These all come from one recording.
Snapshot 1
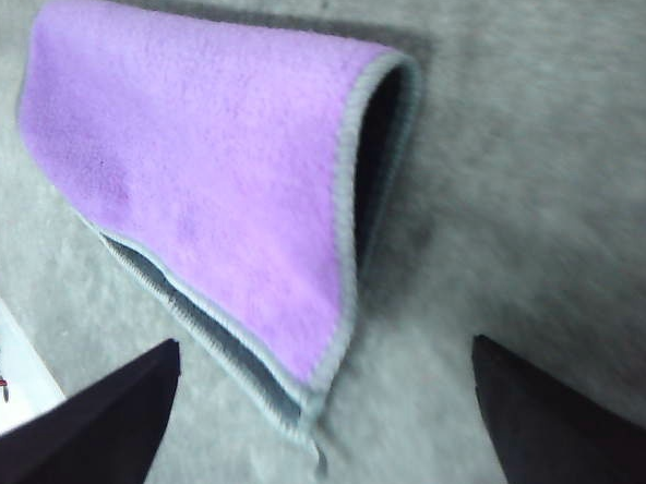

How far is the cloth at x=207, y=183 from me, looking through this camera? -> 179mm
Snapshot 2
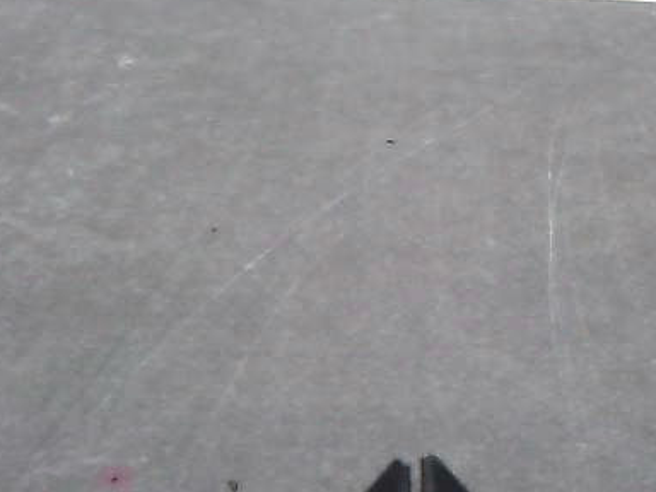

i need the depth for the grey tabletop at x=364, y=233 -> 371mm
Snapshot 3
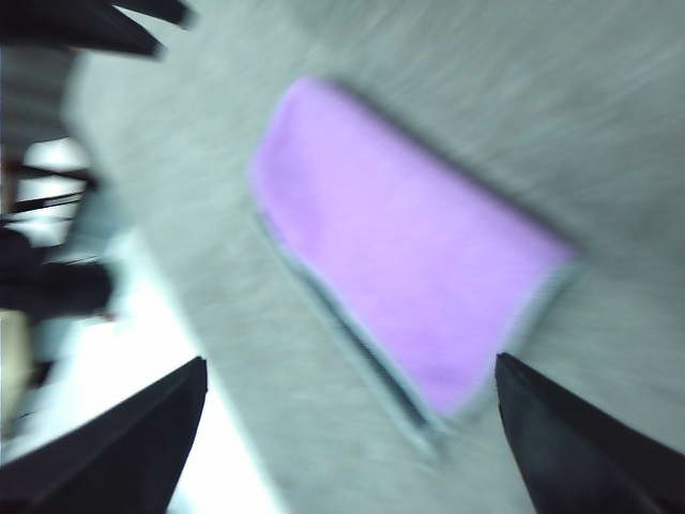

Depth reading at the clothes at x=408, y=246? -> 275mm
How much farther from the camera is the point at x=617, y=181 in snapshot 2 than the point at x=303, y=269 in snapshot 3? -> 81mm
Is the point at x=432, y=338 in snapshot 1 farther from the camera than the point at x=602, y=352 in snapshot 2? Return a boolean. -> False
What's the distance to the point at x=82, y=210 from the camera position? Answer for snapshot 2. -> 383mm
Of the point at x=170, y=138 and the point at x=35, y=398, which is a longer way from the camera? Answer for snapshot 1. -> The point at x=35, y=398
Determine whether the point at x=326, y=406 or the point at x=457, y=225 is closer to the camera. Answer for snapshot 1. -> The point at x=457, y=225
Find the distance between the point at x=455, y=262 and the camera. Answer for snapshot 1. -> 131mm
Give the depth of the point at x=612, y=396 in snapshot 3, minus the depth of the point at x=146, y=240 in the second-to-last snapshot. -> -155mm
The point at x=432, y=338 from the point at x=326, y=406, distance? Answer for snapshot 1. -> 51mm
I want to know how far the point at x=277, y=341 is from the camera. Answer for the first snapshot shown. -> 167mm
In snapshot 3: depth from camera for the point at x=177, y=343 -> 448mm
